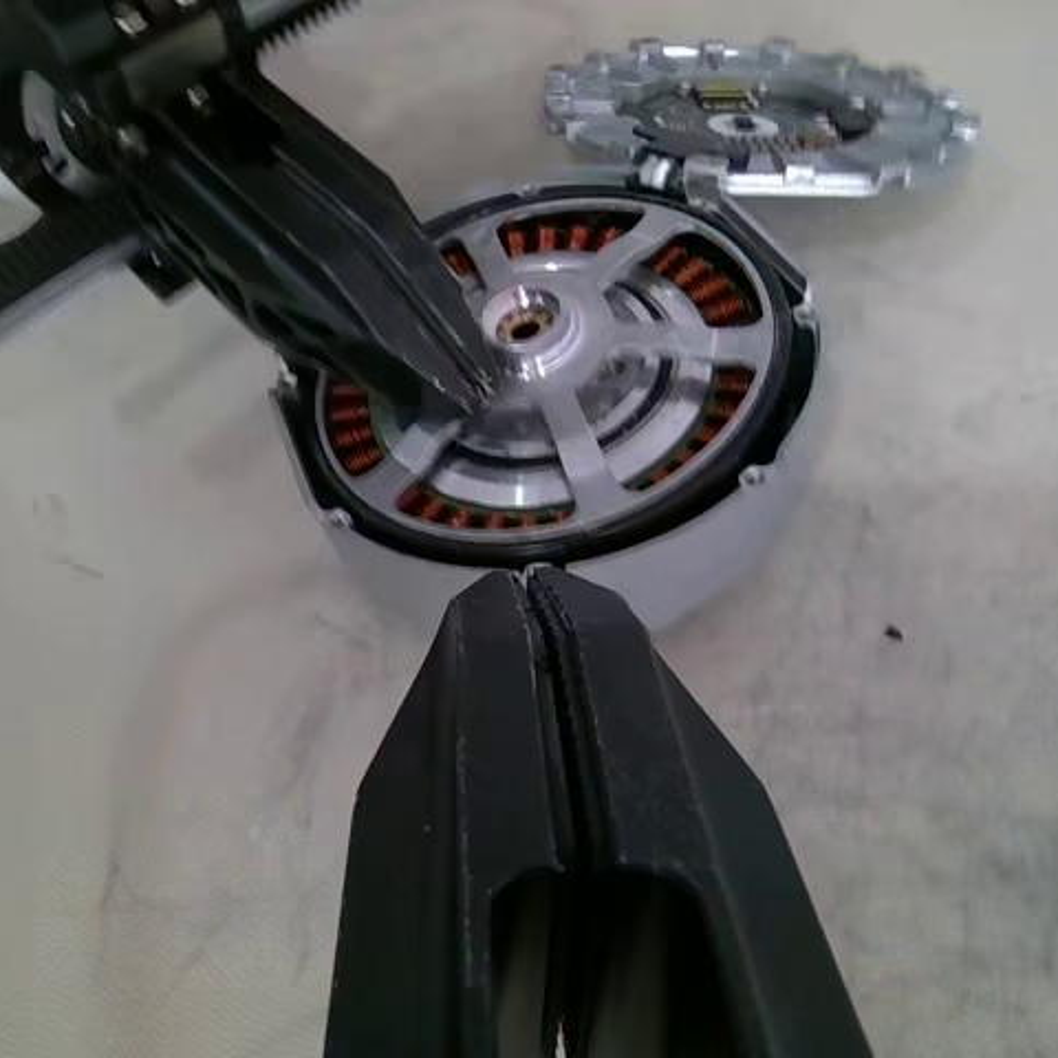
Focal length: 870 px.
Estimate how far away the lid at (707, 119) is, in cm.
20.5
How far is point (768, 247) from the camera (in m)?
0.163
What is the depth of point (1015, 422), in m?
0.160
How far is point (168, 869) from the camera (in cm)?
14.8
